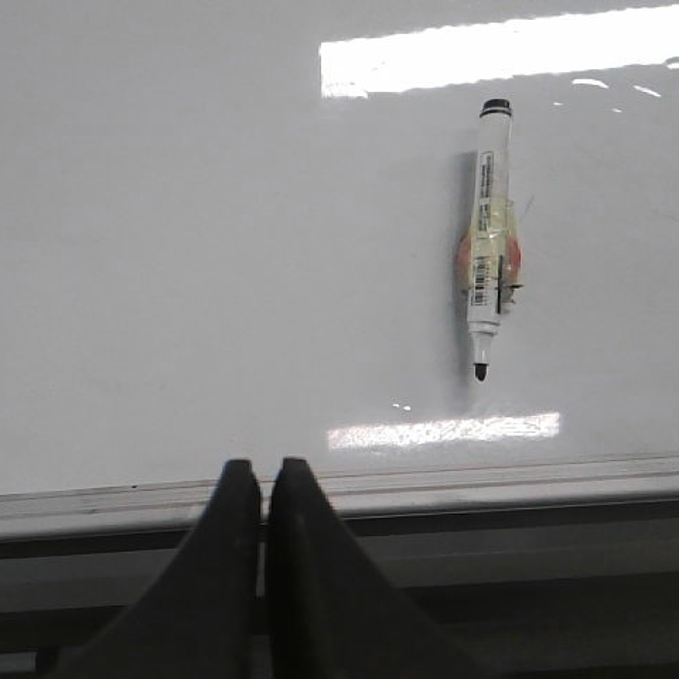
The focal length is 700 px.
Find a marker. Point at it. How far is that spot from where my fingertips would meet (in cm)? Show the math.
Where the fingertips would meet: at (262, 509), depth: about 11.6 cm
Marker: at (492, 255), depth: about 32.6 cm
Forward = object depth - fingertip depth = 32.6 - 11.6 = 21.0 cm
Right of the fingertips: about 10.6 cm
Down from the fingertips: about -5.9 cm
Straight-line distance = sqrt(forward^2 + right^2 + down^2) = sqrt(21.0^2 + 10.6^2 + (-5.9)^2) = 24.3 cm
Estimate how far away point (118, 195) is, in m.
0.362
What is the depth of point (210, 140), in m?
0.370
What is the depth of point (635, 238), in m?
0.350
